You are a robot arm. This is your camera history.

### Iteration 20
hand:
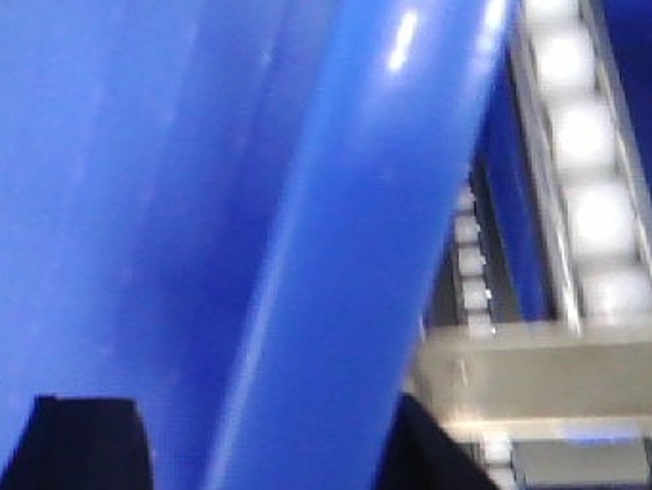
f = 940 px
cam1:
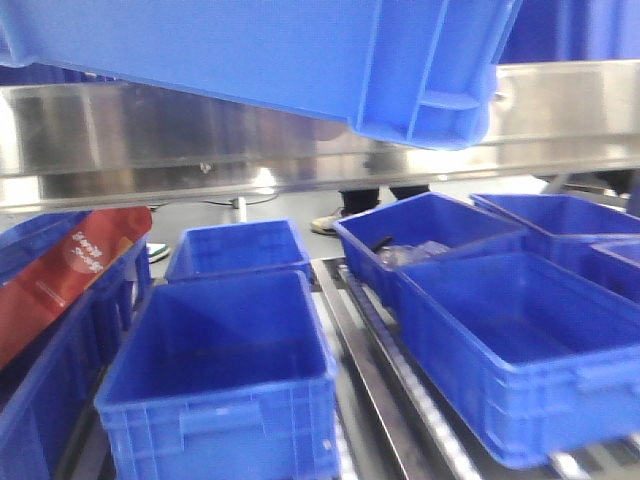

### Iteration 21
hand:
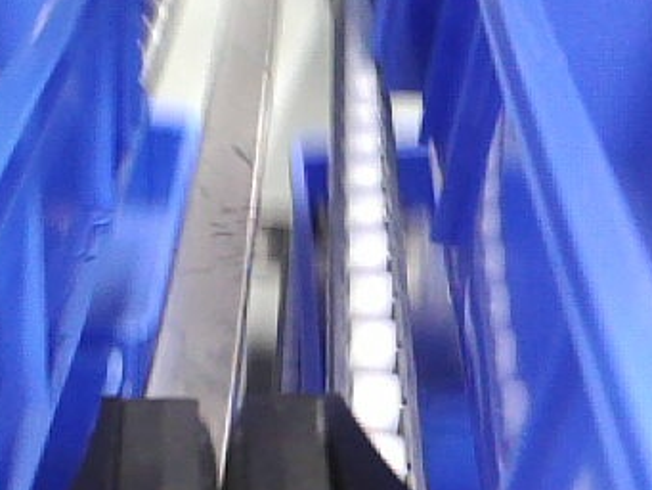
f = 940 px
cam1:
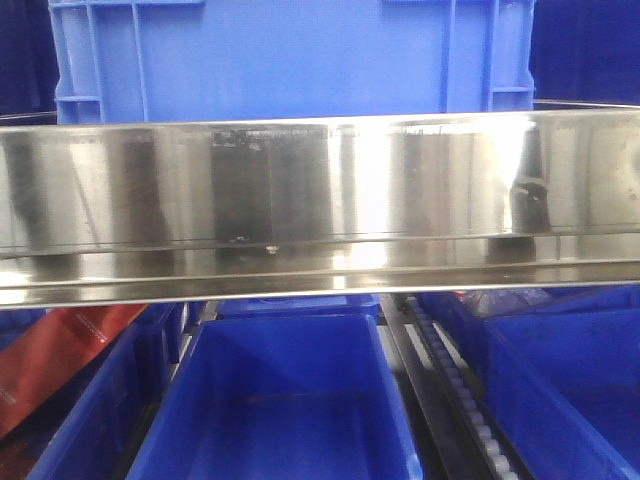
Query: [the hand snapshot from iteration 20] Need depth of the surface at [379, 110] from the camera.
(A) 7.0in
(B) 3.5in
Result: B
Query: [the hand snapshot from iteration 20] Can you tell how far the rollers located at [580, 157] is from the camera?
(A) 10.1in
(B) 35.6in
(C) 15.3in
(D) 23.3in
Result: C
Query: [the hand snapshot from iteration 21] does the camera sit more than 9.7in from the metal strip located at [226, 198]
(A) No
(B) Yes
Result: B
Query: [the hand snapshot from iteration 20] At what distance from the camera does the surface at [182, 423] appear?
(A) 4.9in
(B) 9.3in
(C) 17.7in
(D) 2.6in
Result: B
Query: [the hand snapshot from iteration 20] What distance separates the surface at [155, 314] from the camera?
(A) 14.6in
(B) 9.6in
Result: B
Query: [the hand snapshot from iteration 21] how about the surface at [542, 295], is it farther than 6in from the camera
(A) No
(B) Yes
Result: B
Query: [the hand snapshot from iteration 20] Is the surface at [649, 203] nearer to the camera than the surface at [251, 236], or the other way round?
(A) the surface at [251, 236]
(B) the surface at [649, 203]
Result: A
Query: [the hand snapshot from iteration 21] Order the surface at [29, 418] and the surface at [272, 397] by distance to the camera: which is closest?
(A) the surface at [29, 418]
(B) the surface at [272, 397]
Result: B
